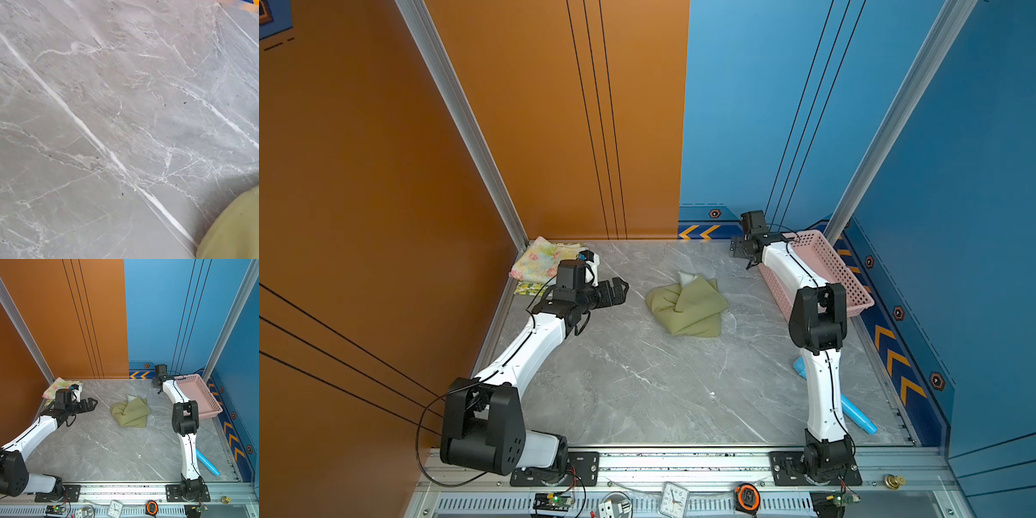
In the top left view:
Question: Looking at this photo, is the spot at column 157, row 68 or the spot at column 14, row 198 farther from where the picture was taken?
Answer: spot at column 157, row 68

Question: Note to self: check how much farther the spot at column 206, row 1 is from the camera than the spot at column 198, row 116. (Unit: cm) Round it.
Answer: 8

Question: Looking at this photo, what's the depth of the spot at column 78, row 80? (Unit: cm) Round it.
Answer: 33

Question: The spot at column 14, row 198 is how far from the spot at column 198, row 116? (Unit: cm) Round it.
Answer: 18

Question: Tell me the distance between the camera and the spot at column 164, row 235. (Unit: cm) Round it.
Answer: 28

Question: How far does the camera sit from the spot at column 206, row 211? (Unit: cm) Round it.
Answer: 30

